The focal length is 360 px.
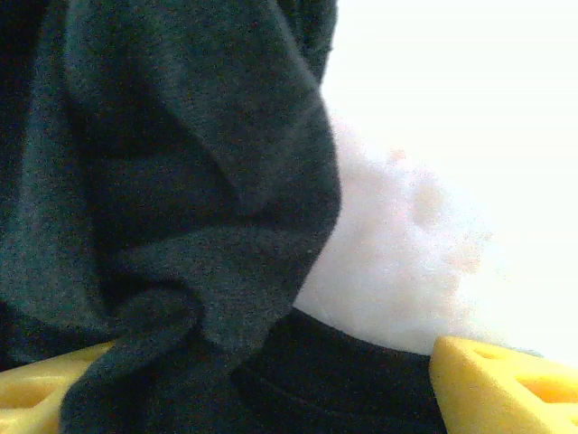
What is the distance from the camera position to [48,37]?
76 mm

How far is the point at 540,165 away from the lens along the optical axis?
8.0cm

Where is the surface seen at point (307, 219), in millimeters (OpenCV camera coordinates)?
(4, 0, 85)

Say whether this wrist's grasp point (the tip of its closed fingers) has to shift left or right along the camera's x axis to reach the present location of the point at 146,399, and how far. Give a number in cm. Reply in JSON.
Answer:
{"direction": "left", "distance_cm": 3.7}

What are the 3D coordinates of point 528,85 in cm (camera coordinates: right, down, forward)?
(5.2, -3.0, 7.7)

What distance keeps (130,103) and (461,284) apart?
0.090 metres

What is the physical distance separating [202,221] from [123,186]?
21 millimetres

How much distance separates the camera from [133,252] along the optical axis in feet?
0.276

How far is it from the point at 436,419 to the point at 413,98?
8.3 centimetres

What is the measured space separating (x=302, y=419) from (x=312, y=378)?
0.011m

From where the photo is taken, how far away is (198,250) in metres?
0.082

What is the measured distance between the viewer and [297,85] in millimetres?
78

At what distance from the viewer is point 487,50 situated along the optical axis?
0.076m

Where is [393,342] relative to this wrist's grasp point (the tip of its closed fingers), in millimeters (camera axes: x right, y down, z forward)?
(27, -3, 2)

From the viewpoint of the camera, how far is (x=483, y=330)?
90 mm

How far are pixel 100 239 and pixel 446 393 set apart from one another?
9.2cm

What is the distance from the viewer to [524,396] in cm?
6.2

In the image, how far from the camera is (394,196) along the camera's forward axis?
87mm

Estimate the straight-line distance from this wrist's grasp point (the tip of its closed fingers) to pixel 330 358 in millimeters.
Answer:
13

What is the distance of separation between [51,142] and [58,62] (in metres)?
0.017

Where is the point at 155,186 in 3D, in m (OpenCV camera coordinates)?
(-0.031, -0.008, 0.083)
